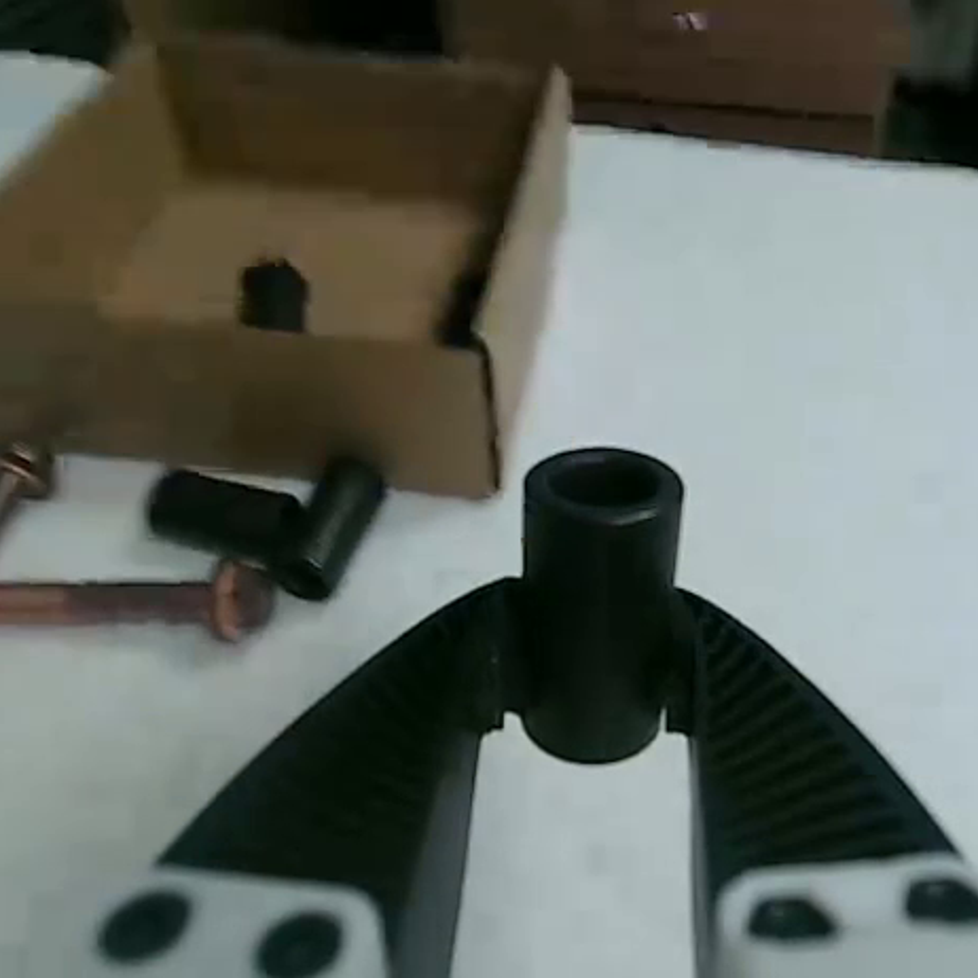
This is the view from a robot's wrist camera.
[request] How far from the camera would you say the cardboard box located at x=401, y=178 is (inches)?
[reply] 14.4 inches
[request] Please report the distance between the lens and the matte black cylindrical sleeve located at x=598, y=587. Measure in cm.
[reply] 11.3 centimeters
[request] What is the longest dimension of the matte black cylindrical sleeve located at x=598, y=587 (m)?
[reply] 0.041 meters
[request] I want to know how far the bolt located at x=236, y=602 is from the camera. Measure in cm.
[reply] 22.4 centimeters
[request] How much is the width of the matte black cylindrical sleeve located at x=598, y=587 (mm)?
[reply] 19 millimeters
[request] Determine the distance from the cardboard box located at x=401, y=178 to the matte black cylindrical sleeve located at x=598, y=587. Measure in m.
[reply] 0.293 meters
